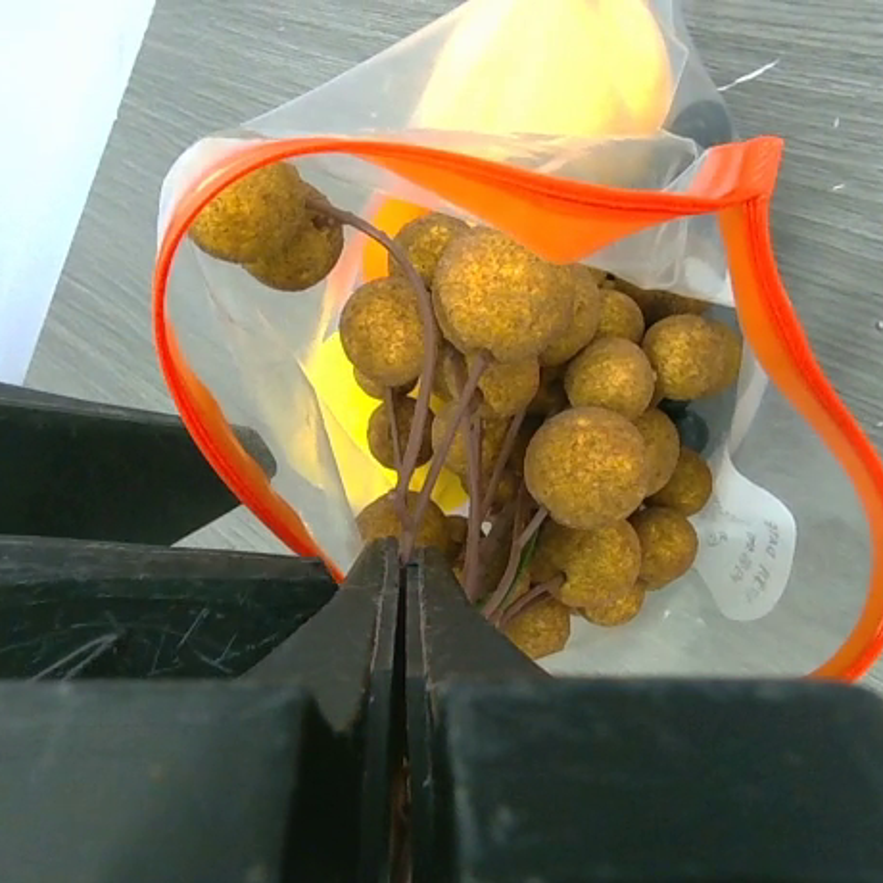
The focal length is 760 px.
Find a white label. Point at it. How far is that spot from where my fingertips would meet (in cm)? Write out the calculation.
Where the fingertips would meet: pixel (402, 559), depth: about 14.9 cm
White label: pixel (745, 528), depth: about 28.3 cm
Ahead = object depth - fingertip depth = 28.3 - 14.9 = 13.4 cm
Right of the fingertips: about 12.7 cm
Down from the fingertips: about 0.5 cm
Distance = sqrt(ahead^2 + right^2 + down^2) = sqrt(13.4^2 + 12.7^2 + 0.5^2) = 18.5 cm
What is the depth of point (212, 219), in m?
0.138
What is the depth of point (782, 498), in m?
0.278
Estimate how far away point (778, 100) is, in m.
0.289
